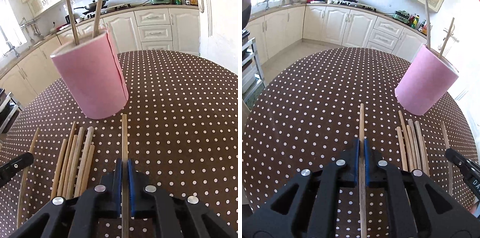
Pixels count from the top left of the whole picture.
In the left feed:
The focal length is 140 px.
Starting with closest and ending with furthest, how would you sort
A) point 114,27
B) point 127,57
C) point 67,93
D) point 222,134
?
point 222,134 < point 67,93 < point 127,57 < point 114,27

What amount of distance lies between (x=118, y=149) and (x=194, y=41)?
69.39 inches

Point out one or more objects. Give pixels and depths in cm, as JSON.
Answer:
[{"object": "pink holder", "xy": [91, 78], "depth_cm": 15.1}, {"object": "round table", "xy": [201, 117], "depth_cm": 15.8}]

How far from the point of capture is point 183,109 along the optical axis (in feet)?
0.569

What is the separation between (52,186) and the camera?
0.141 m

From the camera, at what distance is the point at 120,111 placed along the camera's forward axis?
203mm

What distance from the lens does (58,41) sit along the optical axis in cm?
170.4

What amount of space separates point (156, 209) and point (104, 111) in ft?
0.498

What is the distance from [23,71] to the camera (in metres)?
1.240

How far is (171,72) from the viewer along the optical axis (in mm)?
238

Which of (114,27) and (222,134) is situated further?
(114,27)

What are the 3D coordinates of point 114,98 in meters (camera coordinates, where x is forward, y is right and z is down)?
(0.185, -0.006, -0.028)

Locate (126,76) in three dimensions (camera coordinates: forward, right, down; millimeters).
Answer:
(264, 14, -86)

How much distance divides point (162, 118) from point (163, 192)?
116mm

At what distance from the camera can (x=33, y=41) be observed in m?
1.756

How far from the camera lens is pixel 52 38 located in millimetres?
1581

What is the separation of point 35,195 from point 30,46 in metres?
2.529

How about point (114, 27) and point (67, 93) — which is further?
point (114, 27)
